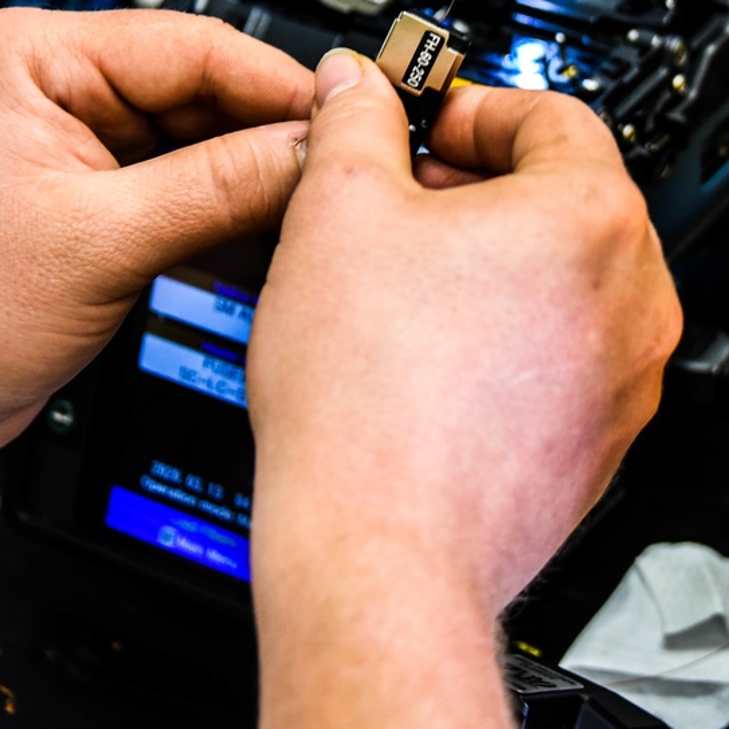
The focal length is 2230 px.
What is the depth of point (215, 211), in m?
0.603
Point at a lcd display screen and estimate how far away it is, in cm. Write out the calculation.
Location: (188, 426)
Endpoints: (185, 557), (196, 270)
Size in pixels = √((196 - 185)² + (557 - 270)²) = 287 px
Actual size ≈ 9.0 cm
Distance from the camera = focal length × actual size / size in pixels = 2230 × 9.0 / 287 = 69.9 cm
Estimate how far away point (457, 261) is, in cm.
53.5
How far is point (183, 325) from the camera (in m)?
0.690
